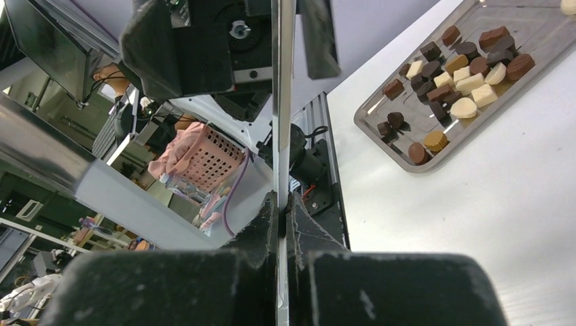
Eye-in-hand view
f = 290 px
- distance camera to the steel tray near (543, 21): 41.5 cm
- the surface at (464, 182) z distance from camera: 37.3 cm
- range to the surface at (430, 138): 43.0 cm
- closest to lens, the surface at (39, 197) or the surface at (228, 181): The surface at (228, 181)
- the surface at (226, 68) depth (from camera): 21.0 cm
- the surface at (547, 129) depth estimate: 33.4 cm
- the surface at (171, 51) camera range: 19.2 cm
- the steel tray near (543, 21) / the surface at (547, 129) distance: 19.4 cm
